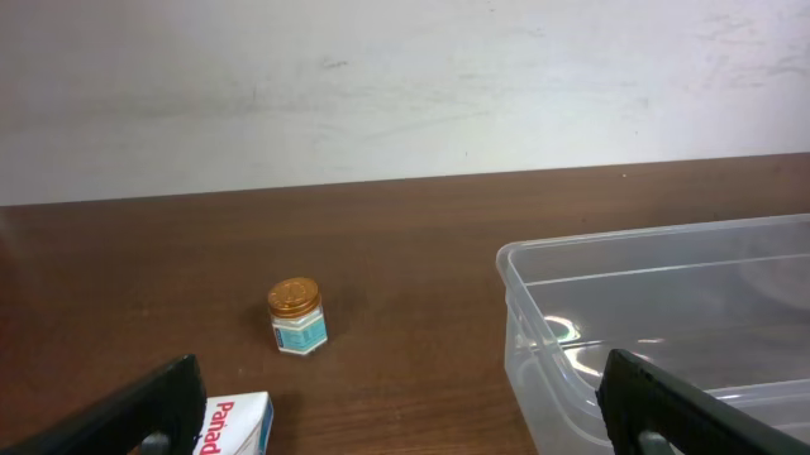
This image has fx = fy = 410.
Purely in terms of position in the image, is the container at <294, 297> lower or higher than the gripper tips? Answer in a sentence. In the image, the container at <294, 297> appears higher than the gripper tips.
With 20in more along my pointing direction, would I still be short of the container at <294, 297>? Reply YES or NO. NO
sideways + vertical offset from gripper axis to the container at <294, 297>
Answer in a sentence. The in-plane displacement from the gripper axis to the container at <294, 297> amounts to 8.4cm left and 11.0cm down.
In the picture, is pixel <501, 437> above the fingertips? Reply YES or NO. NO.
